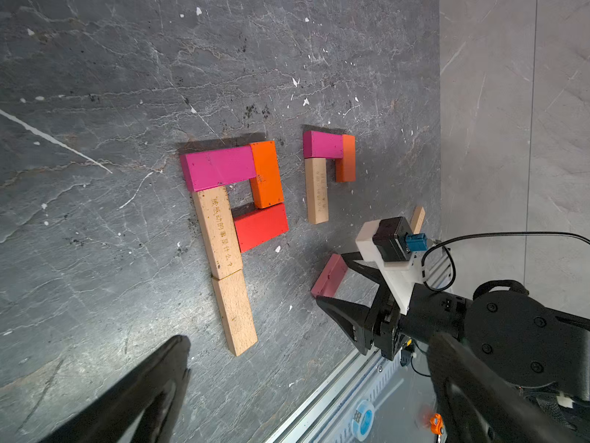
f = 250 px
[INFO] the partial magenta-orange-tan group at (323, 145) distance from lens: 29 centimetres
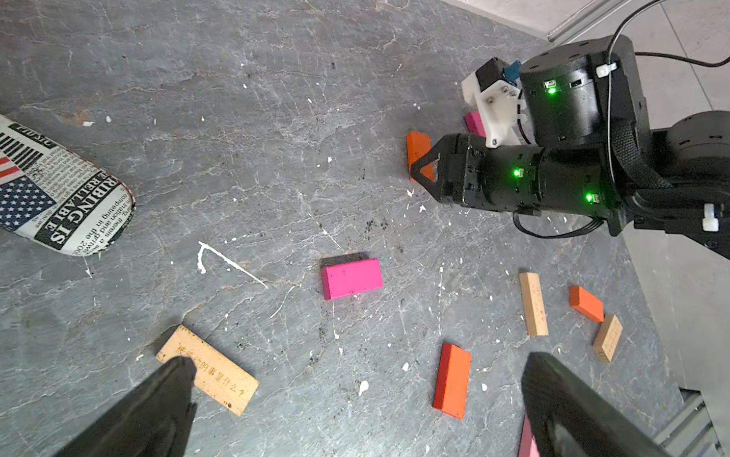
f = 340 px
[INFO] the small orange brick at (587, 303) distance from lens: 54 centimetres
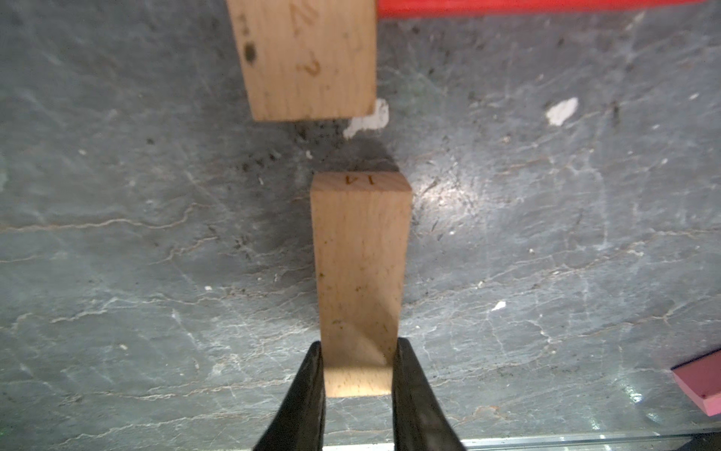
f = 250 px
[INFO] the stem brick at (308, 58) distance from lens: 5 centimetres
